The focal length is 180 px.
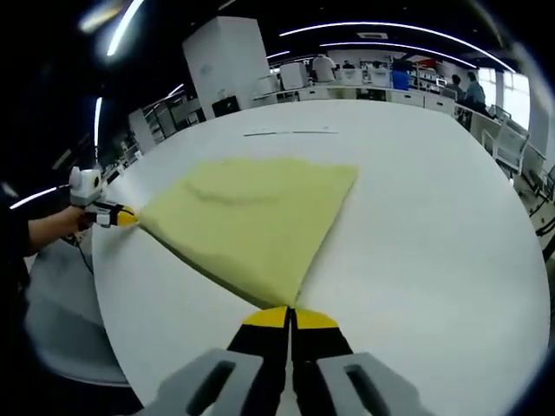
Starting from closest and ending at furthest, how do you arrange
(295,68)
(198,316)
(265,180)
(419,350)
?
(419,350) < (198,316) < (265,180) < (295,68)

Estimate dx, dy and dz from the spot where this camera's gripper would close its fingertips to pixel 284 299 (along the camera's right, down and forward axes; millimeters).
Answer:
(-13, 3, 2)

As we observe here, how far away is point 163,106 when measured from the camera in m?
3.912

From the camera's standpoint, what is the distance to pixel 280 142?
39.7 cm

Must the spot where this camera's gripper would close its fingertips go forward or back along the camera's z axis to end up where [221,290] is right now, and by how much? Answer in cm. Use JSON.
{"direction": "forward", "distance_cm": 2.5}

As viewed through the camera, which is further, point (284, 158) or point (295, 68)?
point (295, 68)

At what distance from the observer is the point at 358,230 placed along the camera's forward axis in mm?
172

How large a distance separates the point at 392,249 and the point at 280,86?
278.5 cm

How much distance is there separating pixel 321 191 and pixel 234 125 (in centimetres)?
71.7

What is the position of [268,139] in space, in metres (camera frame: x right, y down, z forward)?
(-0.046, -0.218, 0.438)

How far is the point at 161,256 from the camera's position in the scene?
20.5 centimetres

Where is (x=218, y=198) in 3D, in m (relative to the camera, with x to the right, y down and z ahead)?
(-0.097, -0.036, 0.251)

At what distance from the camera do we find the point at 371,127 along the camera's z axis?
385 millimetres

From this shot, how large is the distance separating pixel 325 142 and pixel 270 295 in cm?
32.3

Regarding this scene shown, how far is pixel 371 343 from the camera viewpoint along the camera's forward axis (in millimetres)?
97

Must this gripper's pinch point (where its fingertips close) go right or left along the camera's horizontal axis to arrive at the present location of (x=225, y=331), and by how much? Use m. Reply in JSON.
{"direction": "left", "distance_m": 0.060}

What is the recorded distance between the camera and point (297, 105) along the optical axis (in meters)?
0.792

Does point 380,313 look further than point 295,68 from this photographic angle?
No

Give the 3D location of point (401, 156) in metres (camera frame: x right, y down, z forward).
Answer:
(0.204, -0.117, 0.261)

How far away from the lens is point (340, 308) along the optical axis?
12.2 centimetres

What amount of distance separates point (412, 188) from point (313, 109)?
0.613 meters

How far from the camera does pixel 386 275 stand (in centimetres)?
13.2

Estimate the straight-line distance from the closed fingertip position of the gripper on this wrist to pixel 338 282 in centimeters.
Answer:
3.4

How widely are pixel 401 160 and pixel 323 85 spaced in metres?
2.318

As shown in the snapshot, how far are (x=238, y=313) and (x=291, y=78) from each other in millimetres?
2599

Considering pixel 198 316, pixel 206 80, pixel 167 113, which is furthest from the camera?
pixel 167 113
